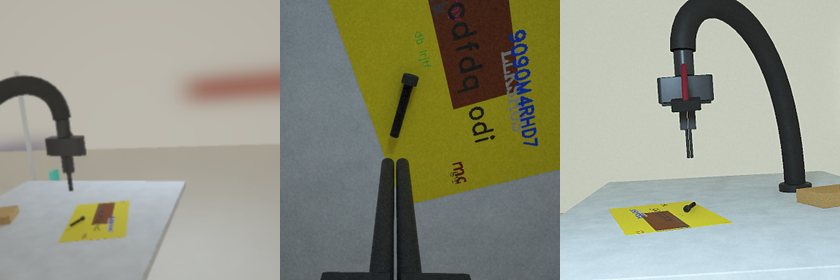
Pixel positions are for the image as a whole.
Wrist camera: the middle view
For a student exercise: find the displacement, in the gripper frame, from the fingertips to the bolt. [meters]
Estimate: 0.008 meters right, 0.008 meters up and 0.106 meters forward.
